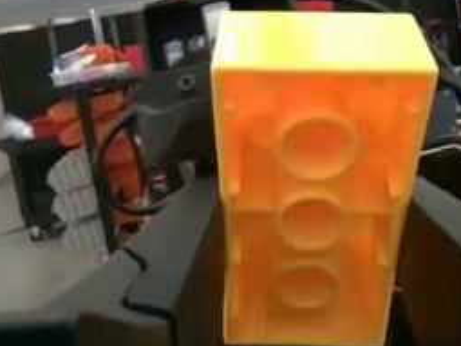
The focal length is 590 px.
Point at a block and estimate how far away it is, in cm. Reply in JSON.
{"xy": [320, 180], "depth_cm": 9.1}
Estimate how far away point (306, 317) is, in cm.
10.5
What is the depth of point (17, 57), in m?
4.401
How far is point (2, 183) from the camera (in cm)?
554.9
